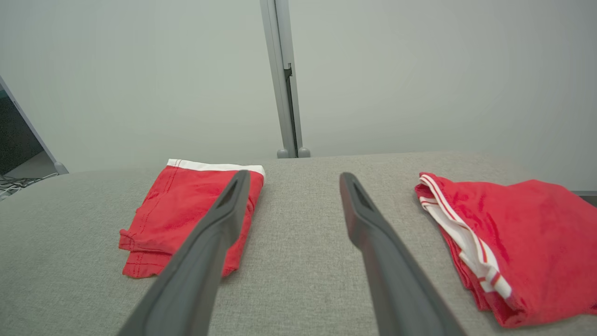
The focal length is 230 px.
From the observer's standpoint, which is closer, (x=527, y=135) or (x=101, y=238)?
(x=101, y=238)

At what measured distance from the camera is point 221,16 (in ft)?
1.881

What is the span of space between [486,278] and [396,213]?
0.375 ft

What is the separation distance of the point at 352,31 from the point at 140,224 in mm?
588

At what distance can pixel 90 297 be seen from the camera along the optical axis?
227mm

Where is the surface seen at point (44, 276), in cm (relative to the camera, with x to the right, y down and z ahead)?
(-30.3, 13.4, 25.5)

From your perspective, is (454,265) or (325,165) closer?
(454,265)

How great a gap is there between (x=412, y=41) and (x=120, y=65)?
32.48 inches

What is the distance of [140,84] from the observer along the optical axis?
697mm

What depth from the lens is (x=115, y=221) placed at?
32.7 centimetres

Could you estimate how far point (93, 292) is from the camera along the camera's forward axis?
0.760 feet

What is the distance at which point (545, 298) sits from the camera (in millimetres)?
160

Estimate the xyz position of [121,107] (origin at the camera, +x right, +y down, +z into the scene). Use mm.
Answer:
(-584, -194, 746)

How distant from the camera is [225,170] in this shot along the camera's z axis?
1.096 feet

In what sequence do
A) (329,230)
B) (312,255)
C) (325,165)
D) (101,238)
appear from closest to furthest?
(312,255) → (329,230) → (101,238) → (325,165)

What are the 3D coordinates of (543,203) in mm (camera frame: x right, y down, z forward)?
(275, 43, 241)

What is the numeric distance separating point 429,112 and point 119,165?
1.113 metres

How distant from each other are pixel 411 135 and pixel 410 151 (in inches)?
2.08

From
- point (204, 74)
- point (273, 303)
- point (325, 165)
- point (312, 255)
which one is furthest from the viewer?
point (204, 74)

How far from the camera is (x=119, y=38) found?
632 millimetres

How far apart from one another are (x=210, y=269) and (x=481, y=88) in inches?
29.68

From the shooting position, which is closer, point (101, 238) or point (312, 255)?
point (312, 255)

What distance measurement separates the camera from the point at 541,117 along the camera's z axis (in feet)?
1.928
